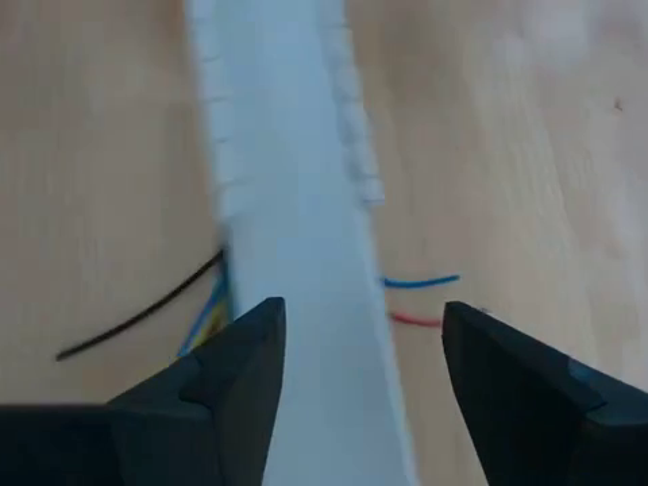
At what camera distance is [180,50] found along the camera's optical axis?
0.716ft

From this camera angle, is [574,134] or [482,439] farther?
[574,134]

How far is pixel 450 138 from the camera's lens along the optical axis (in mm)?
241

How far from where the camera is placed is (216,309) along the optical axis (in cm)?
19.0

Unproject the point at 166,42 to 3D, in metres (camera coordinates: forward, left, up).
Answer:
(0.218, 0.078, 0.100)

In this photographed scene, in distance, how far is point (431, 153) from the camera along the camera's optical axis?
0.236 meters

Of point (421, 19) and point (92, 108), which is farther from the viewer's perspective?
point (421, 19)

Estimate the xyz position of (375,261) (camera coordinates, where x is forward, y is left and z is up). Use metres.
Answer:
(0.213, -0.025, -0.009)

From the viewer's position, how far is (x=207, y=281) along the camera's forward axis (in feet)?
0.631

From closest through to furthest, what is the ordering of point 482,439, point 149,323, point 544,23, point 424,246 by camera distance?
point 482,439, point 149,323, point 424,246, point 544,23

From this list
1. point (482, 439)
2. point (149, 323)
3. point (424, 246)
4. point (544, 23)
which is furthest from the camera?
point (544, 23)

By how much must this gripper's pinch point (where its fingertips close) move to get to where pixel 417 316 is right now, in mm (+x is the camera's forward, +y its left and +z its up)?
(101, -35, -16)

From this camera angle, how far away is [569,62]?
0.912 feet

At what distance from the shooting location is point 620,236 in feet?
0.823

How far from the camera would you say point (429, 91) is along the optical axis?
0.809 feet

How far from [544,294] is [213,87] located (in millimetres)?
194

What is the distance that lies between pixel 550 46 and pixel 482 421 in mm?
274

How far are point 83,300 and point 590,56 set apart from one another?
32.6 cm

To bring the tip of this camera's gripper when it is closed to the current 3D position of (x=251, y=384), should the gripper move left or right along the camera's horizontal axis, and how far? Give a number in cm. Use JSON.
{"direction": "left", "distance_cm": 2.3}

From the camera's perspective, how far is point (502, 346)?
0.258 feet

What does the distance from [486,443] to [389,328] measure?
0.119 m

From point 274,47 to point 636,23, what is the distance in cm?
26.7

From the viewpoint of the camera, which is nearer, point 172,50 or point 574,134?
point 172,50

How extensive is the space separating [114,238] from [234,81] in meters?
0.087

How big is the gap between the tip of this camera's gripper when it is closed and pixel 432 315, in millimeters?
112

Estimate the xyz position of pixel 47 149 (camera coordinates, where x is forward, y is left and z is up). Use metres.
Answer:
(0.191, 0.121, 0.041)

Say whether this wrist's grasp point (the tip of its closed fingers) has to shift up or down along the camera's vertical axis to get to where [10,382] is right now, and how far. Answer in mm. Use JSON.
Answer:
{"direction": "down", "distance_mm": 35}
